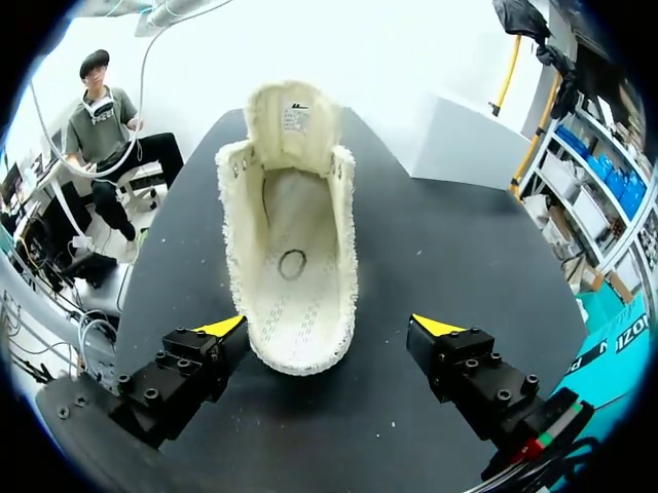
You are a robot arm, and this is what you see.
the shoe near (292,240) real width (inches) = 3.1
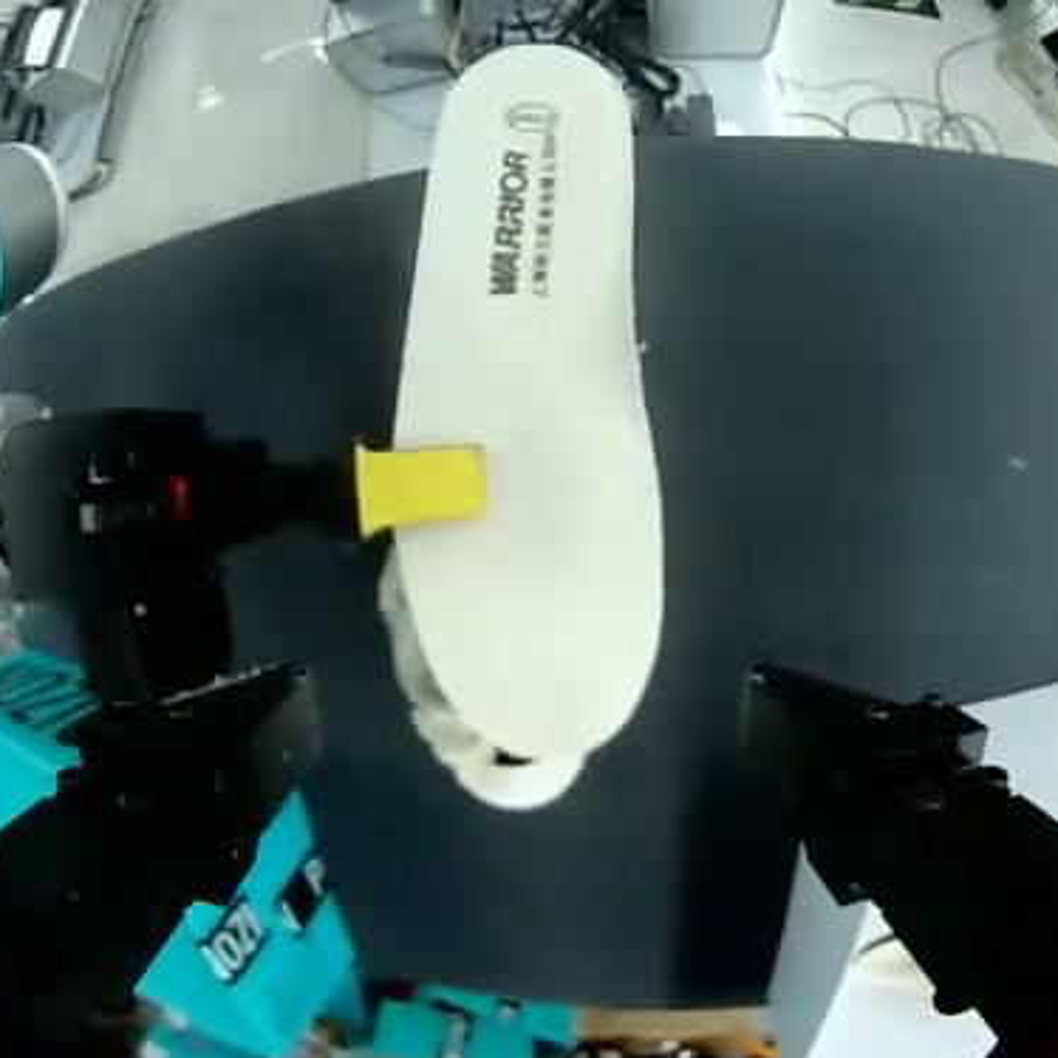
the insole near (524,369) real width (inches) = 3.0
